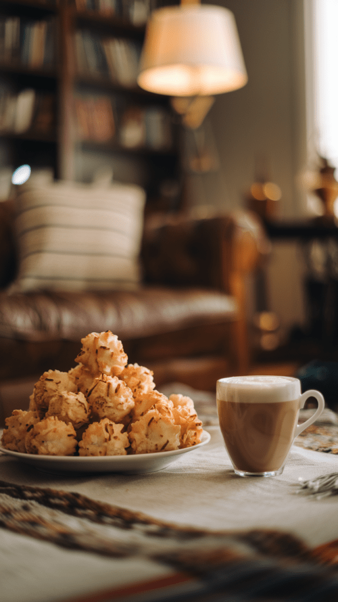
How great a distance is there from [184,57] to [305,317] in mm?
1688

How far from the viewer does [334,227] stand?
2949mm

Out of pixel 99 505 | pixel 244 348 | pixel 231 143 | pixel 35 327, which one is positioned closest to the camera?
pixel 99 505

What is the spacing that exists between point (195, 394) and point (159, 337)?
36.4 inches

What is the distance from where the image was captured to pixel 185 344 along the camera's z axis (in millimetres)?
2158

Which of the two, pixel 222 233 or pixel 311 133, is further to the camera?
pixel 311 133

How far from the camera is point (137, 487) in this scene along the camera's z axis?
0.54 meters

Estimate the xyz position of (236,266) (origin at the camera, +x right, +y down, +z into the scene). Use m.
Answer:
(0.28, -0.14, 2.36)

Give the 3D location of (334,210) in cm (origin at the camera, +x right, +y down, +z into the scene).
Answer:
(98, -54, 342)

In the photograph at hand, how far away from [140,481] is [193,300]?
5.30ft

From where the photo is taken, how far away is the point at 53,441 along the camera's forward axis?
565 millimetres

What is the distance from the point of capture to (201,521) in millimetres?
448

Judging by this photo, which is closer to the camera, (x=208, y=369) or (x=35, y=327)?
(x=35, y=327)

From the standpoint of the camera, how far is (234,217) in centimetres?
237

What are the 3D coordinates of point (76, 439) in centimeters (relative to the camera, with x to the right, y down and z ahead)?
(-9, 14, 59)

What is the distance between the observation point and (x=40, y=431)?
1.86 feet

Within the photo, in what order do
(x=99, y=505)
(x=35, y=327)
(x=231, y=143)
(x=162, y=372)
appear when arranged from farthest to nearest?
(x=231, y=143), (x=162, y=372), (x=35, y=327), (x=99, y=505)

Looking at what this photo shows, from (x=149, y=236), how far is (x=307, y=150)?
1.78m

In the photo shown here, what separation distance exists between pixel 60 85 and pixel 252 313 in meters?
1.97

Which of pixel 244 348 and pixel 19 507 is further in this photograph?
pixel 244 348

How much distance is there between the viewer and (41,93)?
333 cm

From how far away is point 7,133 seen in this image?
10.7ft

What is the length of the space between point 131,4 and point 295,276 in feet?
6.80
